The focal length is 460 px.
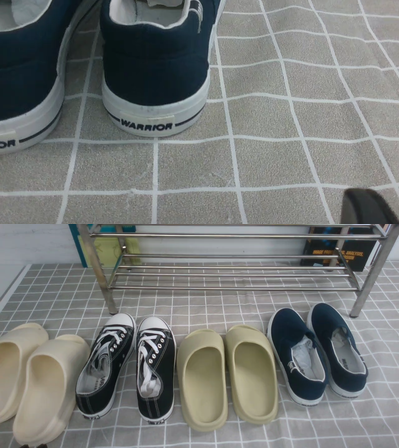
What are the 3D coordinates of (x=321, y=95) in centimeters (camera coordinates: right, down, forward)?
(8.9, -1.2, 33.2)

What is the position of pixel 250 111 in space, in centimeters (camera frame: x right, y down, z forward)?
(3.5, 0.0, 31.4)

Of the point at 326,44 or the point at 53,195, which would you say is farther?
the point at 326,44

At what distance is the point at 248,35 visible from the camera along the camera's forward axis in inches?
15.08

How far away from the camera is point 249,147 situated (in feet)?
0.949

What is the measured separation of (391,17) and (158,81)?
0.266 metres

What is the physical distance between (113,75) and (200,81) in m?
0.053

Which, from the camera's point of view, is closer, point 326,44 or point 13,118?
point 13,118

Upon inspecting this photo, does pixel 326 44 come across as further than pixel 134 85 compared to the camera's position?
Yes

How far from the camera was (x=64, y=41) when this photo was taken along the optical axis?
29.2 cm

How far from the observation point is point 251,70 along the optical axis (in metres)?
0.347

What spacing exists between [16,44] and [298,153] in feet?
0.579

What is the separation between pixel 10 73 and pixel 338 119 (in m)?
0.210

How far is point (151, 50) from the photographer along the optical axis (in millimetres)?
253

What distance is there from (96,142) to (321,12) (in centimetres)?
25.0

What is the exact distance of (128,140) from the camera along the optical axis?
0.286 metres

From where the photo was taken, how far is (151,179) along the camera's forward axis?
26.5cm

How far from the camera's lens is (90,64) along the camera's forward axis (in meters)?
0.339

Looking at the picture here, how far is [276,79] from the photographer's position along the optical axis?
34.2 cm

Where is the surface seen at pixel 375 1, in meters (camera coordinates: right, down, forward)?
(0.171, -0.107, 0.443)

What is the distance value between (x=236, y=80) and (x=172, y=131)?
0.075m
